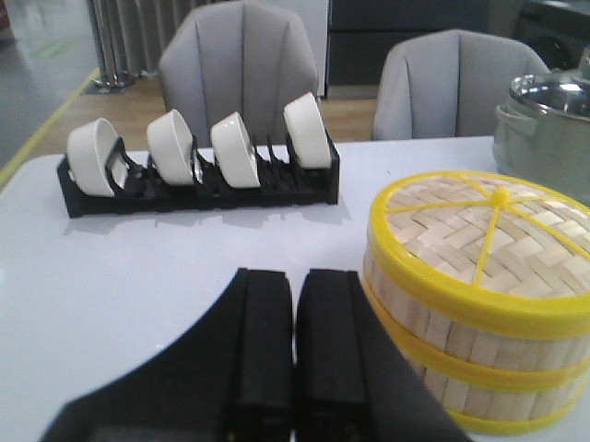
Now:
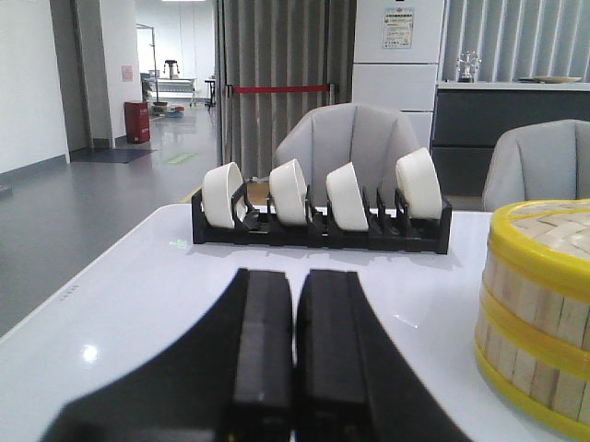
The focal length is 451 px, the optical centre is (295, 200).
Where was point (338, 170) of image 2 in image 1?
[223, 124]
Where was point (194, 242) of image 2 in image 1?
[71, 216]
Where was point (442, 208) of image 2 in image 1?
[331, 159]
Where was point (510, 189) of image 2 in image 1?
[398, 111]
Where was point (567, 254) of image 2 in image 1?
[434, 269]
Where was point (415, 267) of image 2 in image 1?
[307, 223]
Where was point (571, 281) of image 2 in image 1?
[436, 298]
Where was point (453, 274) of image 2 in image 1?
[342, 229]
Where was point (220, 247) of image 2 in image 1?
[102, 220]
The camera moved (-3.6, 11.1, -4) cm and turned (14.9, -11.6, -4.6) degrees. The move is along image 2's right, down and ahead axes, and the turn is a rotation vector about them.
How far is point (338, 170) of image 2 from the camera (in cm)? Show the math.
In image 1: (223, 124)
Lens distortion: small
Without the rotation = (223, 124) rotated by (-14.9, 11.6, 4.6) degrees = (317, 241)
Shift in y = 241 − 170 = 71 px
Pixels from centre = 241 − 200 = 41 px
Depth = (focal length × move down − pixels from centre × move ahead) / shift = (451 × 11.1 − 41 × (-4)) / 71 = (5006.1 − (-164)) / 71 = 5170.1 / 71 = 72.8 cm
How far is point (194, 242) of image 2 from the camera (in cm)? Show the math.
In image 1: (71, 216)
Lens distortion: small
Without the rotation = (71, 216) rotated by (-14.9, 11.6, 4.6) degrees = (165, 317)
Shift in y = 317 − 242 = 75 px
Pixels from centre = 317 − 200 = 117 px
Depth = (focal length × move down − pixels from centre × move ahead) / shift = (451 × 11.1 − 117 × (-4)) / 75 = (5006.1 − (-468)) / 75 = 5474.1 / 75 = 73.0 cm
